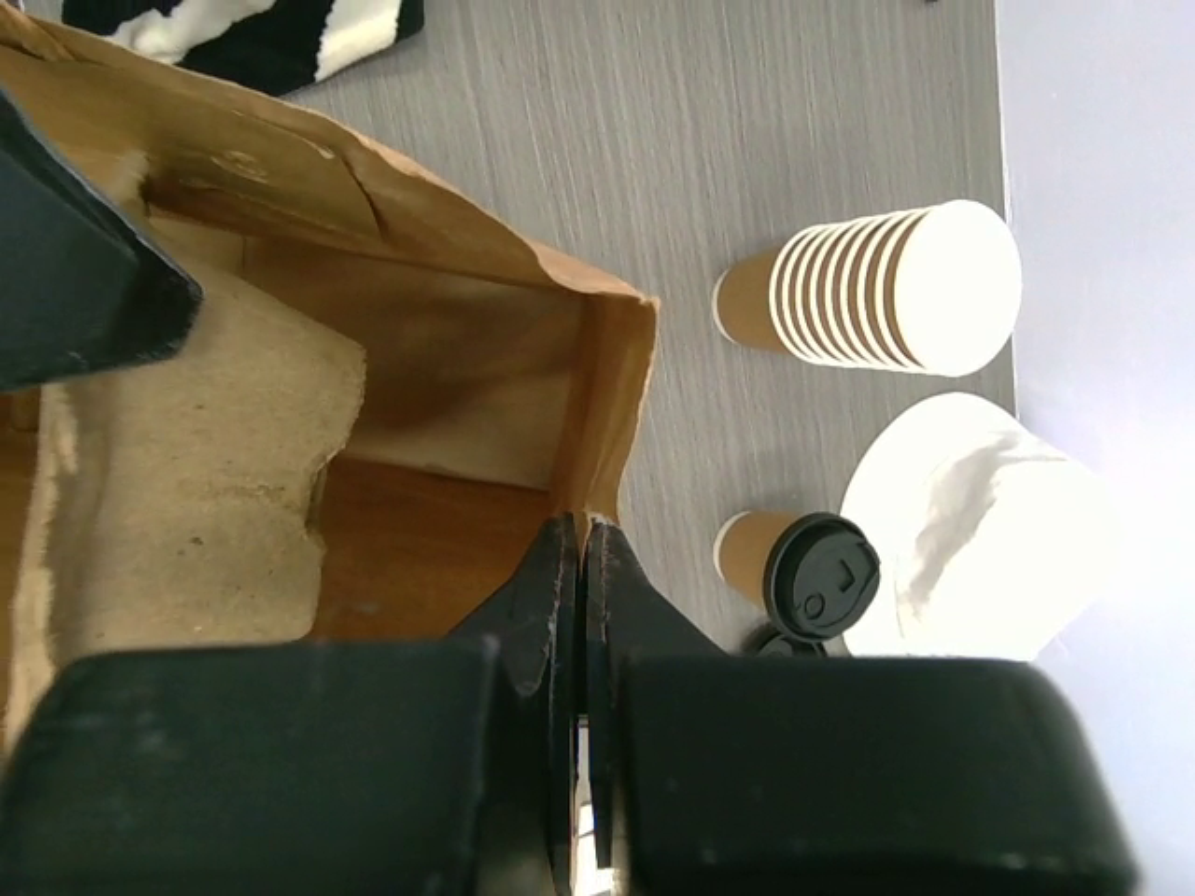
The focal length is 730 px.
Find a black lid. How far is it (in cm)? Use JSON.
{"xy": [824, 564], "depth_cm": 47.9}
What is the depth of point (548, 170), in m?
0.481
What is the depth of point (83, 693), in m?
0.034
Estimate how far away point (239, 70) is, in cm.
39.6
